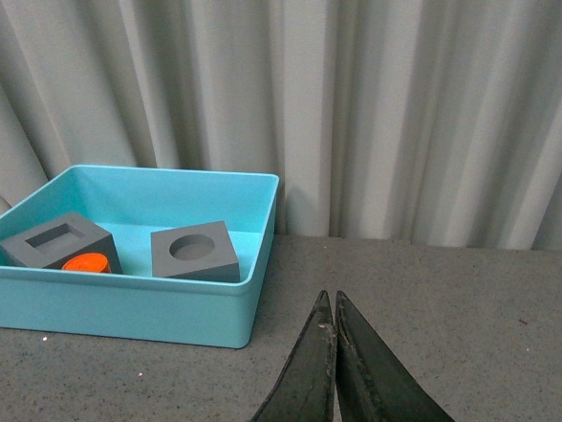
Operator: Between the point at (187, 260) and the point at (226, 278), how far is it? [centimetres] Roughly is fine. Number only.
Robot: 5
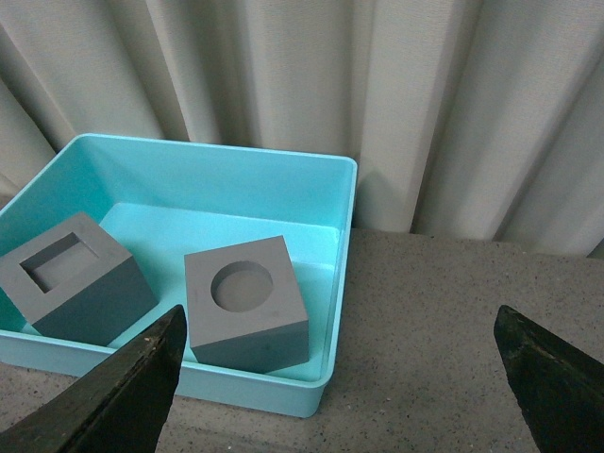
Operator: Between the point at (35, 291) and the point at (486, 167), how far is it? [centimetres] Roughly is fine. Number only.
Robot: 44
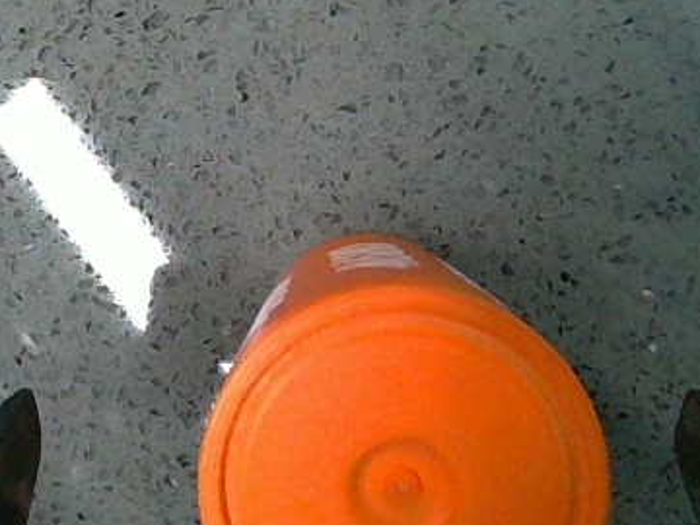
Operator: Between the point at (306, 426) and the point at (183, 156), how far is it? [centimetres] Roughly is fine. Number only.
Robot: 9
